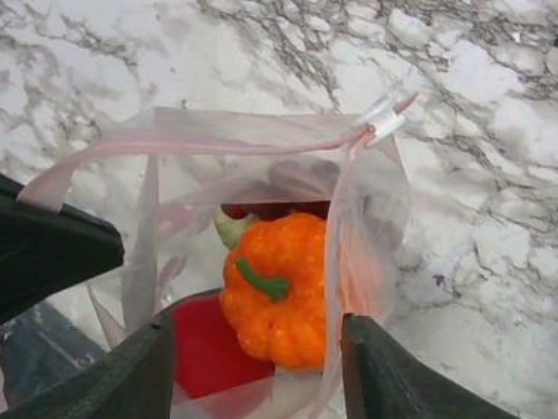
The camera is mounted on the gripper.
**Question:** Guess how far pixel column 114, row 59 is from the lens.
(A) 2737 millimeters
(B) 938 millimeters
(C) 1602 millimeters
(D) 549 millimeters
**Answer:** D

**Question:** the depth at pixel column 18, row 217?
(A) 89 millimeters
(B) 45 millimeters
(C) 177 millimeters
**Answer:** C

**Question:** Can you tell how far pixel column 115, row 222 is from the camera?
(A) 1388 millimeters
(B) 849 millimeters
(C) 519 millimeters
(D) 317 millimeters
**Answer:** C

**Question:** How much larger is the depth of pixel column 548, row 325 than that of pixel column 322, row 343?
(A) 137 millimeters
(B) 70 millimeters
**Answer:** A

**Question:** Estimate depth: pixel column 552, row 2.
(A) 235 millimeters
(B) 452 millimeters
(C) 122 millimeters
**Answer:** B

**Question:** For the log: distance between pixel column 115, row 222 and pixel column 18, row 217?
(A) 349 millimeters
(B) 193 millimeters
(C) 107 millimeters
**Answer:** A

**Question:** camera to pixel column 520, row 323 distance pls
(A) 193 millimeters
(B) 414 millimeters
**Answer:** B

